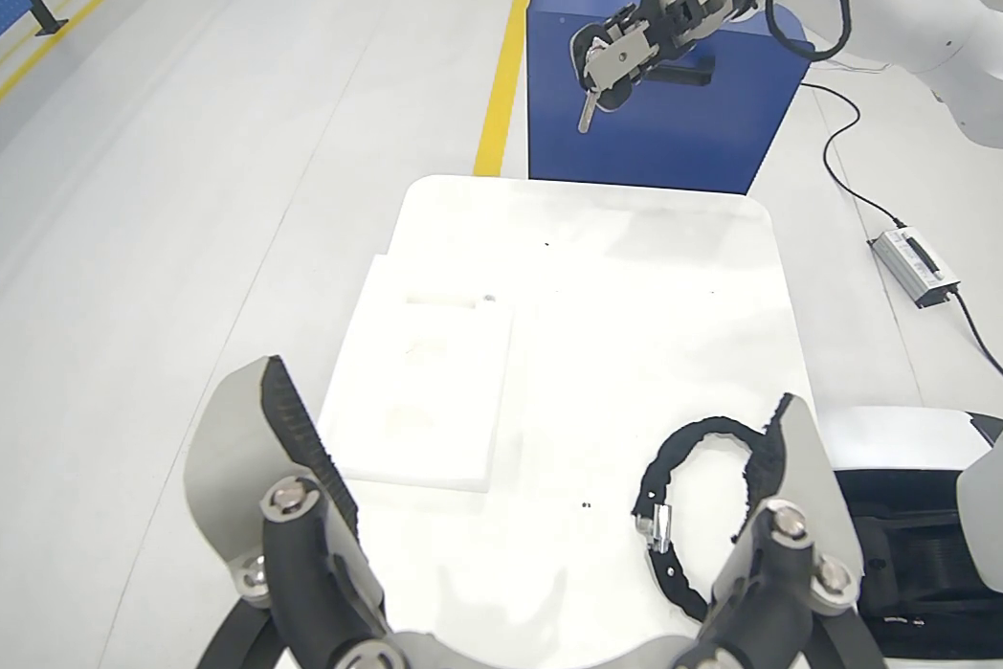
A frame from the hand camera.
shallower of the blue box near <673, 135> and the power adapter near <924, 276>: blue box
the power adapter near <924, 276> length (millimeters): 290
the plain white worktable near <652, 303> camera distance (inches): 25.7
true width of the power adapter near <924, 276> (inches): 6.0
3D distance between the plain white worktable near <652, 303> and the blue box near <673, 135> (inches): 12.1
